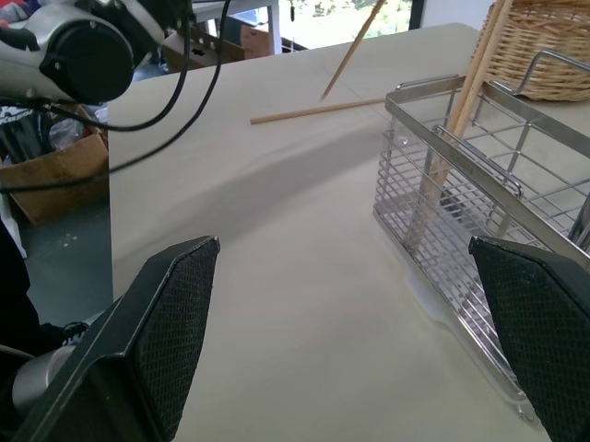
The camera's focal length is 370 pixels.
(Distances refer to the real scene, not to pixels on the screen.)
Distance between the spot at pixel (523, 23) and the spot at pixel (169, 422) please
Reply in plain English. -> About 63.3 cm, straight-line.
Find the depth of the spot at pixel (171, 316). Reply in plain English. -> Its depth is about 6.9 cm.
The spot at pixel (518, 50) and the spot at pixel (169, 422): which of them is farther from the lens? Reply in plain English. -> It's the spot at pixel (518, 50).
